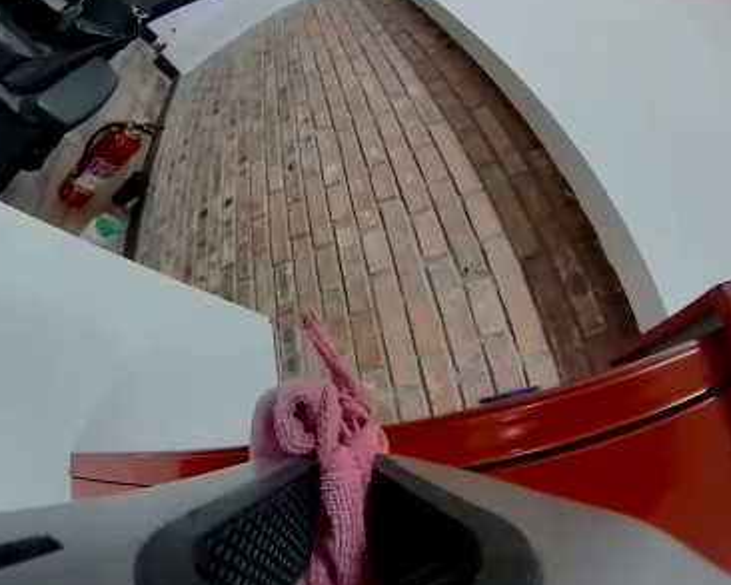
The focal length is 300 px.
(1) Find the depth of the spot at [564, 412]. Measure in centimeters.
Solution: Depth: 10.6 cm.
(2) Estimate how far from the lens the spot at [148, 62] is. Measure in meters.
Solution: 1.451 m from the camera.
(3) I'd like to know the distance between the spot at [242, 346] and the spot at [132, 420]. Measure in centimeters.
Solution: About 27.1 cm apart.
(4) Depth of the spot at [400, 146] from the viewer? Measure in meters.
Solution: That's 0.729 m.
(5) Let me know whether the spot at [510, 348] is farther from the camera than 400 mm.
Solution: yes
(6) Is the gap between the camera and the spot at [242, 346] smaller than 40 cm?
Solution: no
